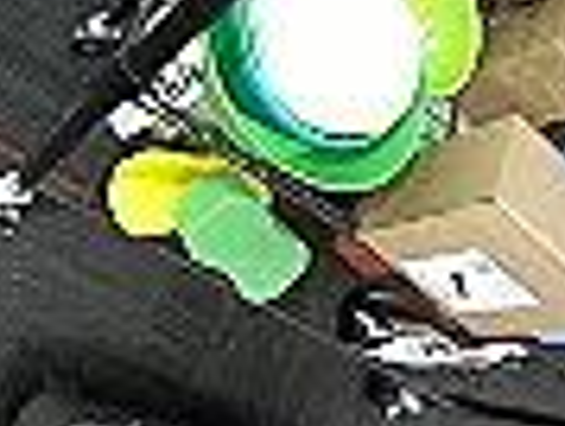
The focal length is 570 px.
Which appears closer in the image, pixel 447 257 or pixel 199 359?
pixel 447 257

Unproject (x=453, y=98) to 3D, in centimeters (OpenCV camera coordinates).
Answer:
(18.2, -12.4, 64.1)

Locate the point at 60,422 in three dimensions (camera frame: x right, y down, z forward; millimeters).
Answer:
(-267, 253, 659)

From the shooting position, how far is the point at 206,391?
1.025m

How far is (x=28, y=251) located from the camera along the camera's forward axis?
873mm

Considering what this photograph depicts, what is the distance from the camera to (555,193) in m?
0.469

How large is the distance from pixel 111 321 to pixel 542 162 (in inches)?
28.10

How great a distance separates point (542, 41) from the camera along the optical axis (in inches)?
21.89

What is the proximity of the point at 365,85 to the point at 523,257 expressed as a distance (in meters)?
0.187

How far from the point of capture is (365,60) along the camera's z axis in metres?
0.419

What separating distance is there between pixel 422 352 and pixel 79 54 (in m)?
0.748

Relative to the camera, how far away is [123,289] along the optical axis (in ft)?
3.145

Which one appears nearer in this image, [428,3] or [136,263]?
[428,3]

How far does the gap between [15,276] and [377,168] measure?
65.3 centimetres

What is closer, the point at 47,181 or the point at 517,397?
the point at 47,181

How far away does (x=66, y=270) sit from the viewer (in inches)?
35.60

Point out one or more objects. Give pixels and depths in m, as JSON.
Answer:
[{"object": "shelf post", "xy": [161, 41], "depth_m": 0.355}]

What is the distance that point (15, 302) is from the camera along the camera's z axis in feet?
2.796
